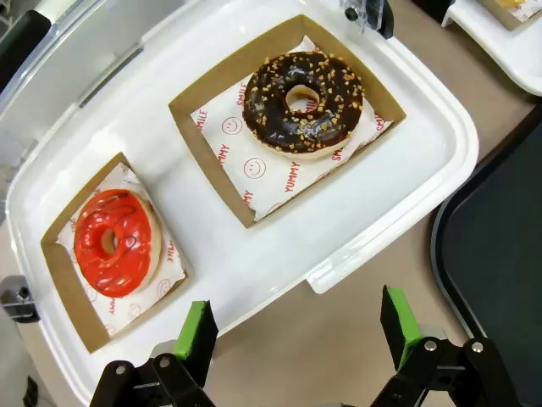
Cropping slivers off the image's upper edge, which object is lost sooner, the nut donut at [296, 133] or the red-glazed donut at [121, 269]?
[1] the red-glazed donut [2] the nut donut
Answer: [2] the nut donut
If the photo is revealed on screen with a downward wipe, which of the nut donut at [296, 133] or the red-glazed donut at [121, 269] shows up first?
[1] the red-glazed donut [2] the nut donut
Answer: [2] the nut donut
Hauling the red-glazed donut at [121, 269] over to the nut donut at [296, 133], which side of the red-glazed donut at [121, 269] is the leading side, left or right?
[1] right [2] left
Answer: [1] right
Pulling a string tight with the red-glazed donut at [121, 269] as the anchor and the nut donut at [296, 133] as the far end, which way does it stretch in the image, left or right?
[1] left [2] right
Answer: [2] right
